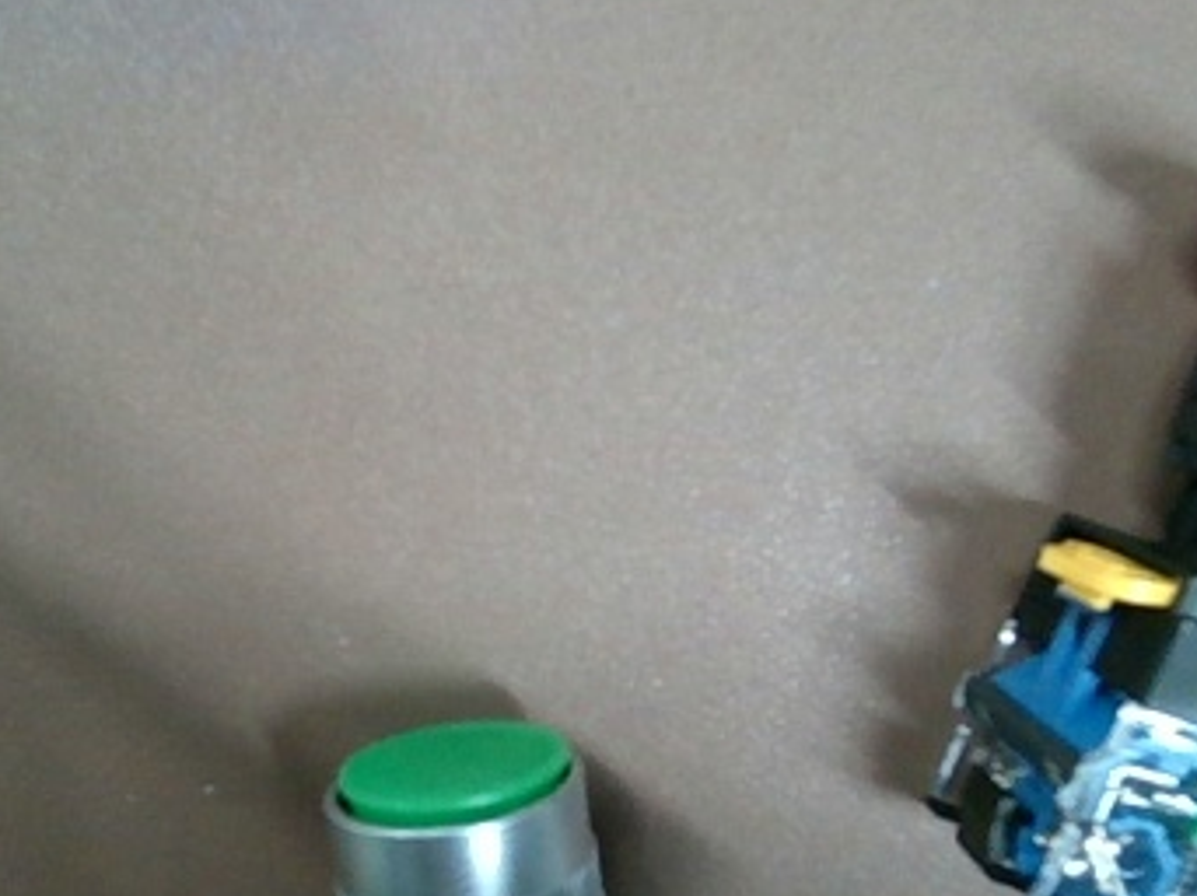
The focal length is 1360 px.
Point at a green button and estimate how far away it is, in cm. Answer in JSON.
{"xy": [474, 768], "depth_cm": 13.4}
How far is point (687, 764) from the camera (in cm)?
15.5
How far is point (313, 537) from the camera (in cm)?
14.4
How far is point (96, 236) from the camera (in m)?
0.135
